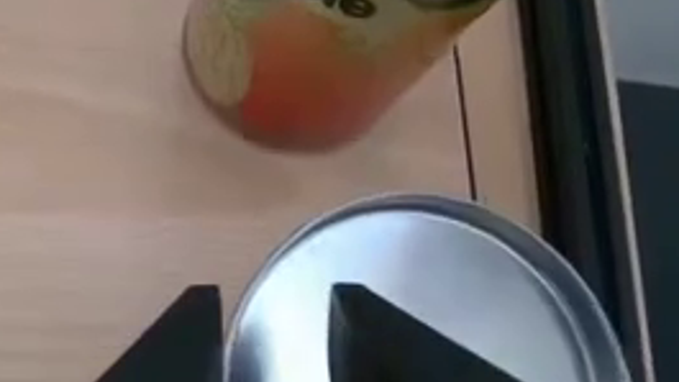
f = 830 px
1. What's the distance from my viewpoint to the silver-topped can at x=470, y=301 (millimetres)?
Maybe 152 mm.
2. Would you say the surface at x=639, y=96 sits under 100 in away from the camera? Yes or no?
yes
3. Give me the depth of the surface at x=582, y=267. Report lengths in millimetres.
The surface at x=582, y=267 sits about 295 mm away.
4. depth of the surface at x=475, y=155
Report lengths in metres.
Its depth is about 0.273 m.
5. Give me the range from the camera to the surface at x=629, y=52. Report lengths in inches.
59.4 in or so.
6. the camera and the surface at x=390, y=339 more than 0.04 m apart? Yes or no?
yes
